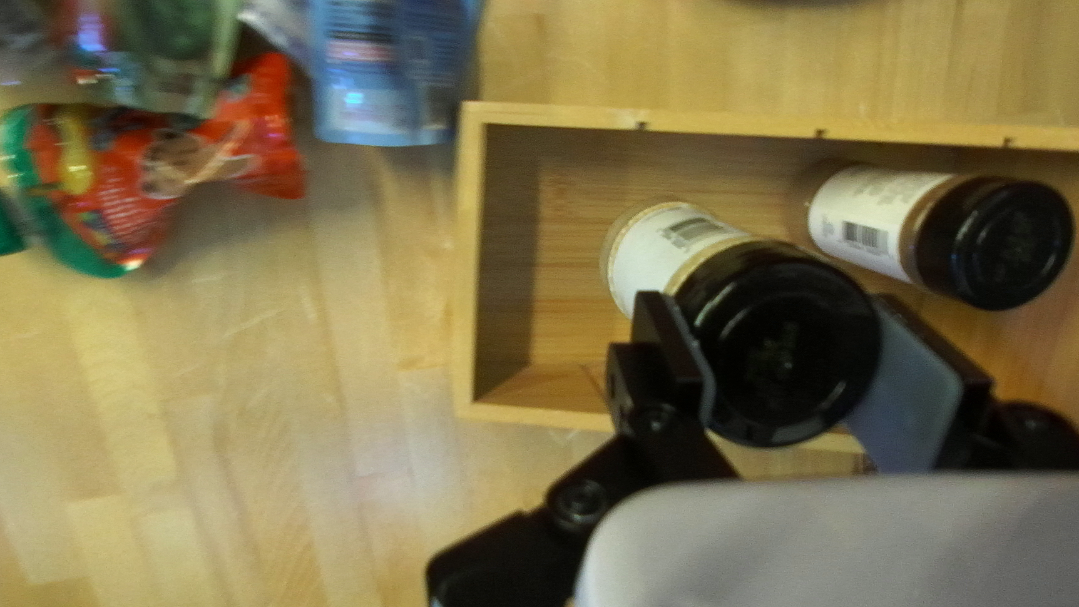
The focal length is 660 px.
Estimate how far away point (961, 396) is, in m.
0.123
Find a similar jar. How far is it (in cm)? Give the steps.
Location: (966, 233)
Edge pixels: (925, 288), (941, 172)
Size in pixels = sqrt((941 - 925)^2 + (288 - 172)^2) = 117 px
True size ≈ 4.2 cm
Distance from the camera = focal length * true size / size in pixels = 660 * 4.2 / 117 = 23.7 cm
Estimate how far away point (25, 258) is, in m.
0.286
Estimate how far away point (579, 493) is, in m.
0.112
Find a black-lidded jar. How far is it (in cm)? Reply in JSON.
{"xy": [778, 313], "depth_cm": 14.2}
